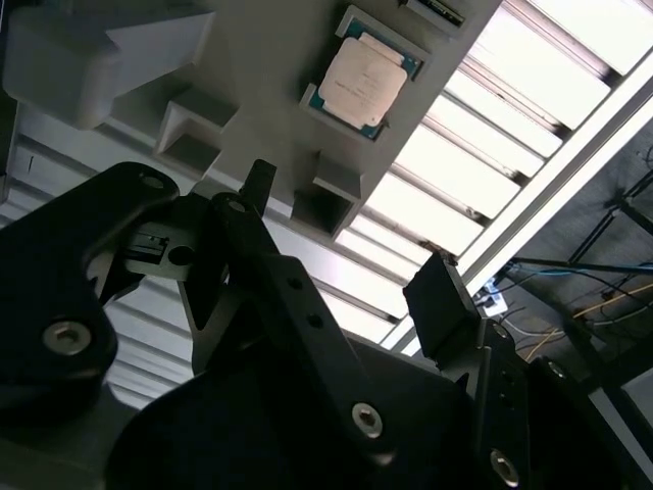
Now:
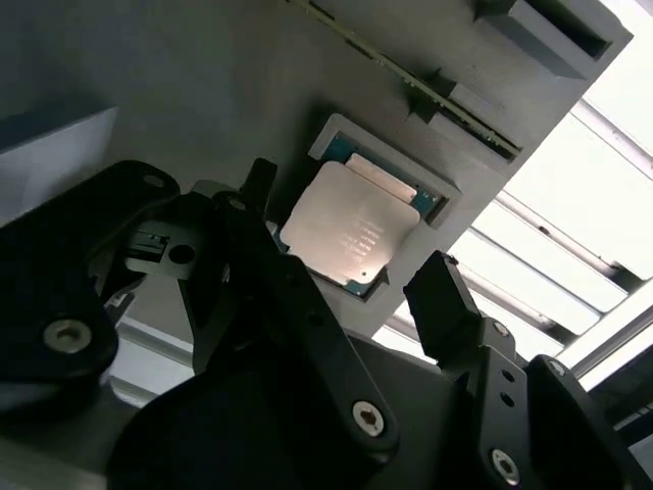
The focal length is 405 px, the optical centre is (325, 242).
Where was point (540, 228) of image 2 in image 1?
[497, 94]
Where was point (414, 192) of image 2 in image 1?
[402, 58]
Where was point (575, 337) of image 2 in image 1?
[528, 179]
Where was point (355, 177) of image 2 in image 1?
[365, 48]
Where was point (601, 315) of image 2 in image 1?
[545, 161]
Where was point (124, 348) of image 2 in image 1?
hidden
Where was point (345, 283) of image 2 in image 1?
[360, 128]
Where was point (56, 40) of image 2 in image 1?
out of view
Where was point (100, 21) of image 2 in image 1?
out of view
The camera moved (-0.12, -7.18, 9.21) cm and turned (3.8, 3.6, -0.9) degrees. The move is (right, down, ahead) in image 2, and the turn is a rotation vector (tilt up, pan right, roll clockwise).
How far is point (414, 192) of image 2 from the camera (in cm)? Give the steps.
Same point in image 1: (402, 58)
Lens distortion: small
Without the rotation = (402, 58) rotated by (-3.8, -3.6, 0.9) degrees = (377, 92)
Parallax in y = 92 - 192 = -100 px
Pixels from centre = 92 - 242 = -150 px
Depth = (focal length · move down - pixels from centre · move ahead) / parallax = (405 · (-7.18) - (-150) · 9.21) / (-100) = (-2907.9 - (-1381.5)) / (-100) = -1526.4 / (-100) = 15.3 cm
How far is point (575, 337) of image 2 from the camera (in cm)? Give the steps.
Same point in image 1: (528, 179)
Lens distortion: small
Without the rotation = (528, 179) rotated by (-3.8, -3.6, 0.9) degrees = (496, 211)
Parallax in y = 211 - 337 = -126 px
Pixels from centre = 211 - 242 = -31 px
Depth = (focal length · move down - pixels from centre · move ahead) / parallax = (405 · (-7.18) - (-31) · 9.21) / (-126) = (-2907.9 - (-285.51)) / (-126) = -2622.39 / (-126) = 20.8 cm
